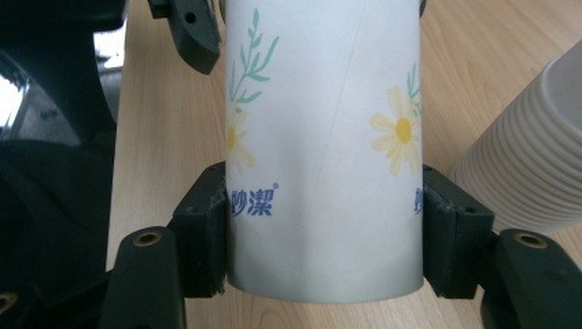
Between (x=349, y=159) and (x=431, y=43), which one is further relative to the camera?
(x=431, y=43)

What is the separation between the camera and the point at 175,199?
0.723 feet

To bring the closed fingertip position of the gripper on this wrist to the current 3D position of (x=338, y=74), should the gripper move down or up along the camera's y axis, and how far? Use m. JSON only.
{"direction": "up", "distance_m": 0.027}

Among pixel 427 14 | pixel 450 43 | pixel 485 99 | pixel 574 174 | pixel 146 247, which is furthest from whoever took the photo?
pixel 427 14

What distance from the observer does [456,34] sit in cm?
31.5

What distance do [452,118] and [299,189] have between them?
238mm

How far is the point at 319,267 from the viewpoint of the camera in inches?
2.67

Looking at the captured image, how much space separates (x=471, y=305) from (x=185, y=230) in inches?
7.52

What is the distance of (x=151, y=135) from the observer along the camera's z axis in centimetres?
25.2

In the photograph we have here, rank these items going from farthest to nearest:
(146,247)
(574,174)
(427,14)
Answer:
(427,14) → (574,174) → (146,247)

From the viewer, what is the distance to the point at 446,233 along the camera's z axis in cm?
7.2

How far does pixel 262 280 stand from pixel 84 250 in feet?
0.798

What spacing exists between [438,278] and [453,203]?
0.066ft

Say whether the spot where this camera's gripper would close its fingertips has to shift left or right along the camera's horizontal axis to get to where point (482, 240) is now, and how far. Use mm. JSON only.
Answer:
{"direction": "right", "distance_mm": 36}

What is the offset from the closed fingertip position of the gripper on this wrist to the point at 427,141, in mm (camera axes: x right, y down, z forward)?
(104, -25, 133)

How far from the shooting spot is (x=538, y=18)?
1.080ft

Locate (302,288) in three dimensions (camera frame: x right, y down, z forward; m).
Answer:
(0.003, 0.029, 0.068)

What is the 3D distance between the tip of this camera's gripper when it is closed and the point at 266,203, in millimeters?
44

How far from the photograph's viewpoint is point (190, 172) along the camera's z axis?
0.763 feet

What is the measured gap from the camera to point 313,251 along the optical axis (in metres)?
0.068

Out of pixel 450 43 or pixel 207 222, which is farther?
pixel 450 43

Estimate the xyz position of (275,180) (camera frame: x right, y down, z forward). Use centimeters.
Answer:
(-0.4, 0.4, 7.0)

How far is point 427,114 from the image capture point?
0.260 m

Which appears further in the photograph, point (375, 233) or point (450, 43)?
point (450, 43)

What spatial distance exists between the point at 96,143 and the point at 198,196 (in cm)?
31.2

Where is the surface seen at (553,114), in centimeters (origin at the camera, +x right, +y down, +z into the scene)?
(11.9, -2.2, 13.4)
